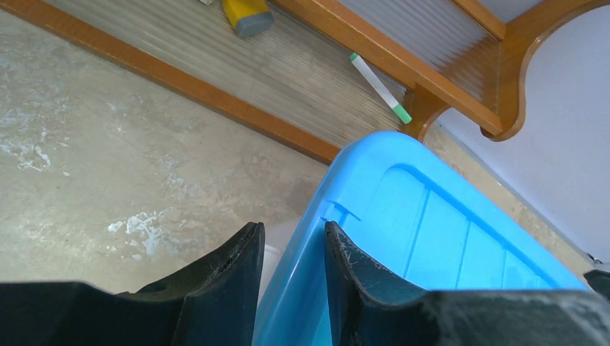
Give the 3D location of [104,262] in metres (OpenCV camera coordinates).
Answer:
(-0.170, 0.071, 0.255)

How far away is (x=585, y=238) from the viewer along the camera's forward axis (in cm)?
69.0

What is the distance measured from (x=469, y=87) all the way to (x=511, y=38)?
63 mm

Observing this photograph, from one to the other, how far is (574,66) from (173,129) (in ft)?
1.539

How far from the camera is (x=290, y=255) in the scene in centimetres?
14.6

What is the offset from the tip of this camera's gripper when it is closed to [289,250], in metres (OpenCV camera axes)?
(-0.002, 0.012, 0.002)

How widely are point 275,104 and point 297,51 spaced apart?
0.085m

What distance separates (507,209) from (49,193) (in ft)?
2.183

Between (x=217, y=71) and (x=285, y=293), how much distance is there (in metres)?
0.275

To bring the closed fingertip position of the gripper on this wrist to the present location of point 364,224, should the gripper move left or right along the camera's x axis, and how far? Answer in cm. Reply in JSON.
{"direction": "right", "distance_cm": 3.7}

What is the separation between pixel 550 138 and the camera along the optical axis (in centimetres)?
48.3

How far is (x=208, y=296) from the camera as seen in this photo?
6.5 centimetres

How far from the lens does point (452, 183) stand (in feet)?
0.667

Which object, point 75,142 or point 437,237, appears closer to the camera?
point 437,237

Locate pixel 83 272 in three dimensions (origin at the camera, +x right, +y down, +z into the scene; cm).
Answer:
(-18.2, 7.7, 24.7)

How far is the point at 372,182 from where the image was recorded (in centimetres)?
17.0

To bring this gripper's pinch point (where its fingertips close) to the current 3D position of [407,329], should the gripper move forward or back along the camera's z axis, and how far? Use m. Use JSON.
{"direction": "back", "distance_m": 0.108}

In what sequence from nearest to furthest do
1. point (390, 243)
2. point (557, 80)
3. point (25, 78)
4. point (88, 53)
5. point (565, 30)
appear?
point (390, 243)
point (25, 78)
point (88, 53)
point (565, 30)
point (557, 80)

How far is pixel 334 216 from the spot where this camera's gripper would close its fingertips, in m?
0.022

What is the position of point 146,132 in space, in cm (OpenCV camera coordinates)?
(-15.3, -4.1, 28.9)

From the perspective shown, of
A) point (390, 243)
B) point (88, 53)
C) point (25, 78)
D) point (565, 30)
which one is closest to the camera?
point (390, 243)

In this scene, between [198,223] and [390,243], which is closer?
[390,243]

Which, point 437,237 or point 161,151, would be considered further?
point 161,151

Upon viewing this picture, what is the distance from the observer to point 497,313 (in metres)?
0.032

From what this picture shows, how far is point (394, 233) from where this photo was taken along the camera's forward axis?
177 mm

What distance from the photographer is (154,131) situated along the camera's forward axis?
29.4 cm

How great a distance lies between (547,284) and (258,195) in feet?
0.874
